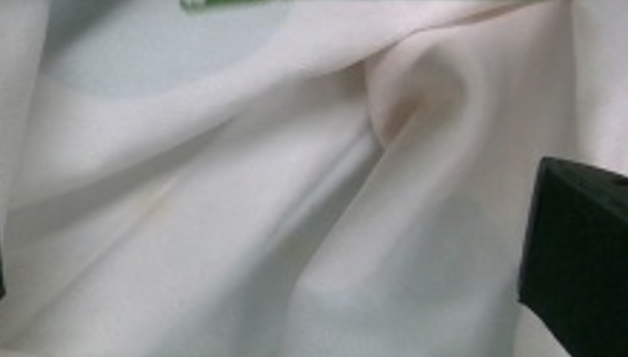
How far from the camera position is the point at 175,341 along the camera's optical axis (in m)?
0.173

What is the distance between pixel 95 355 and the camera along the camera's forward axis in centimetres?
16.5

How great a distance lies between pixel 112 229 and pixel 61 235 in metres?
0.015

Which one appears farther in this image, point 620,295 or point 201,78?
point 201,78

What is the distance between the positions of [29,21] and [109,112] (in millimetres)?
35

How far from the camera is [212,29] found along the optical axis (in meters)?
0.183

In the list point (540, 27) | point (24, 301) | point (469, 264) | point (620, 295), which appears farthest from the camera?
point (540, 27)

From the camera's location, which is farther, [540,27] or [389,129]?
[540,27]

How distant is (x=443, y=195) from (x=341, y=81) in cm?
5.5

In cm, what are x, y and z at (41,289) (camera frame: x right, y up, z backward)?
(-7.8, -3.2, -16.7)

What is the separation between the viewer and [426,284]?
179 mm

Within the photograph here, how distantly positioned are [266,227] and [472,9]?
0.099 meters

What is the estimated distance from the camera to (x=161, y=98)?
17.6 centimetres

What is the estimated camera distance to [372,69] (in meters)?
0.205

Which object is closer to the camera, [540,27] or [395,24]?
[395,24]

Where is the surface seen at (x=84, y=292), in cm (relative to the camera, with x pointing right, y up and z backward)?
(-6.6, -3.3, -17.1)

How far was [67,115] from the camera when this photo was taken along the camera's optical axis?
16.5 centimetres

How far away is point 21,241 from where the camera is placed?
16.8cm

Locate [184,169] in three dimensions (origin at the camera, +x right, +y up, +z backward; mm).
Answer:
(-41, 3, -193)

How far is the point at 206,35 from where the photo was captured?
0.598 ft

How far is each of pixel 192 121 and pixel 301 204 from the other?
0.044 meters

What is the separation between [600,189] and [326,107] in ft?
0.429

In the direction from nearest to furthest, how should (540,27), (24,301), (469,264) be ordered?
(24,301)
(469,264)
(540,27)
